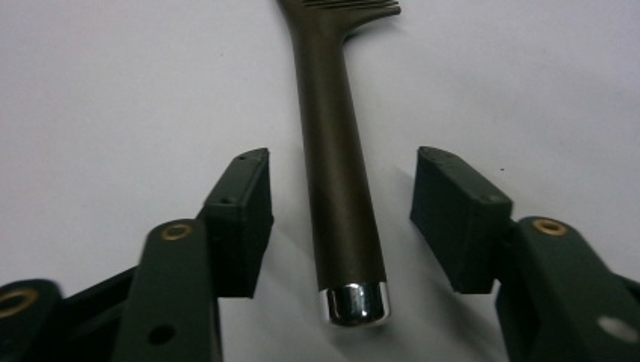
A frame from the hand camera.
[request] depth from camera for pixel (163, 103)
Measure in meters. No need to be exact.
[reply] 0.13 meters
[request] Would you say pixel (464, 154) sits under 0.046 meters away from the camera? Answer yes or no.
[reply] No
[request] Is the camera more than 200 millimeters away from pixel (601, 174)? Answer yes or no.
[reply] No
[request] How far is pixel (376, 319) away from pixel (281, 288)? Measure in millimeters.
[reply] 32 millimeters
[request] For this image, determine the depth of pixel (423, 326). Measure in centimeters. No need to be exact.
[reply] 9 centimeters
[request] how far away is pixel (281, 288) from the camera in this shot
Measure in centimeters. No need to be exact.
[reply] 10 centimeters
